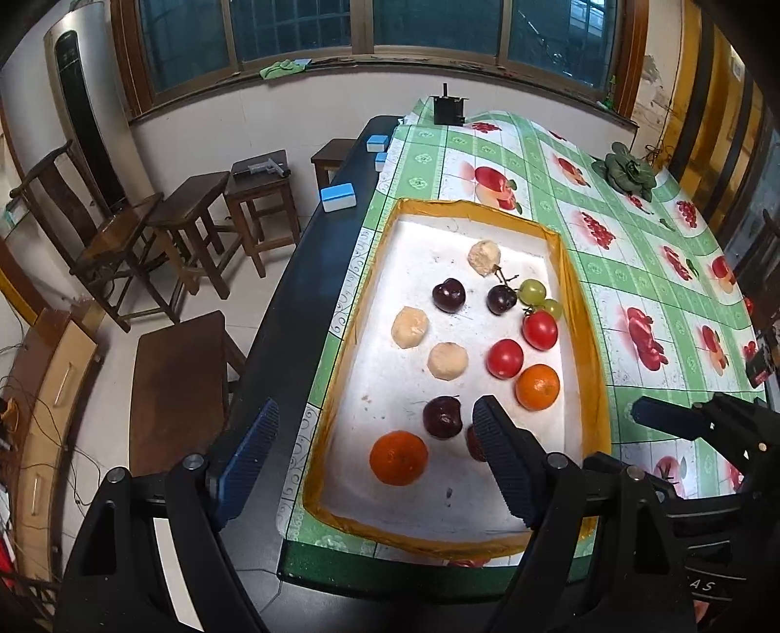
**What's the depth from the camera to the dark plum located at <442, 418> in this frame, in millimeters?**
Approx. 186 millimeters.

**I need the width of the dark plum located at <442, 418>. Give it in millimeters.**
Approx. 26 millimeters.

